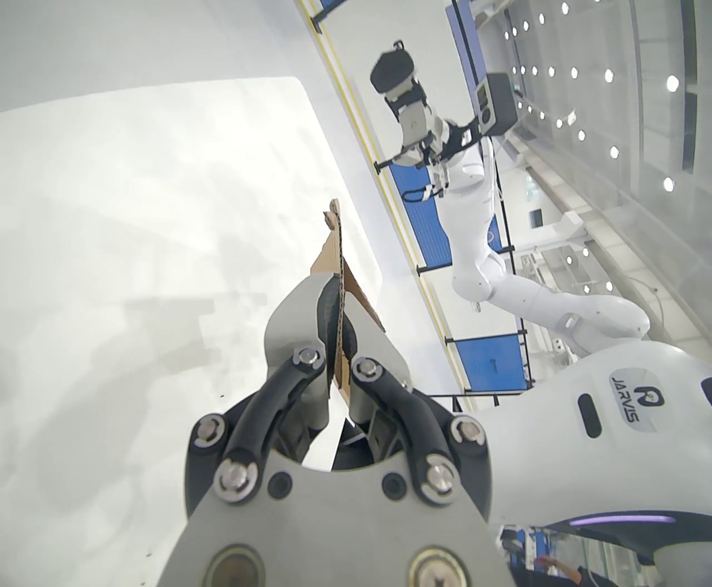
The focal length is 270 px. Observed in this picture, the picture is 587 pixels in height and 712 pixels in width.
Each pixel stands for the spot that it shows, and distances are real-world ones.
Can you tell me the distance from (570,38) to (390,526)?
6188 mm

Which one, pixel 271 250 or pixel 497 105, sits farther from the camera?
pixel 271 250

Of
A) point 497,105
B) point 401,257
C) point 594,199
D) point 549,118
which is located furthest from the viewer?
point 549,118

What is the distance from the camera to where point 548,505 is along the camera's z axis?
0.373m

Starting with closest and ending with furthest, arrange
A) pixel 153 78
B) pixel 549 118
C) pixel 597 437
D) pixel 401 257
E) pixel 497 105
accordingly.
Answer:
pixel 497 105
pixel 597 437
pixel 153 78
pixel 401 257
pixel 549 118

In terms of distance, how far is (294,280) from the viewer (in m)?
0.469

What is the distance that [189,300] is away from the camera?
294 mm

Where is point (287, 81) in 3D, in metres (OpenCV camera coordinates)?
(-0.116, -0.471, 0.559)

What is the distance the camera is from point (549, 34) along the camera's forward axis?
3.814 m

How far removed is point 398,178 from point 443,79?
0.983 metres

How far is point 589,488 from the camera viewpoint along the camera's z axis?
326 millimetres

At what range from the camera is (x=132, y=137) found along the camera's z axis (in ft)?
0.867

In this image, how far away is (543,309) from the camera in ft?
1.885

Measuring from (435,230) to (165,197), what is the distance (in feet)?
11.118

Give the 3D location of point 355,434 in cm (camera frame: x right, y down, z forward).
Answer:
(5.2, 48.2, 93.1)

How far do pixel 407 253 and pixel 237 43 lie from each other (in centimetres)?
269.4

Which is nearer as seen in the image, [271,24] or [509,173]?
[271,24]

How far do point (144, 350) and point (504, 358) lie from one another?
14.140 ft

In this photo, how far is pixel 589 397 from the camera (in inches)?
14.94

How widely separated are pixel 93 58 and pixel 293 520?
1334 millimetres

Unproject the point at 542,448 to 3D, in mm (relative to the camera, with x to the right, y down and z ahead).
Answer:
(321, 238, 402)

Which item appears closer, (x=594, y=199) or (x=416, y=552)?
(x=416, y=552)

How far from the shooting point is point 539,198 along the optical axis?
4979 millimetres
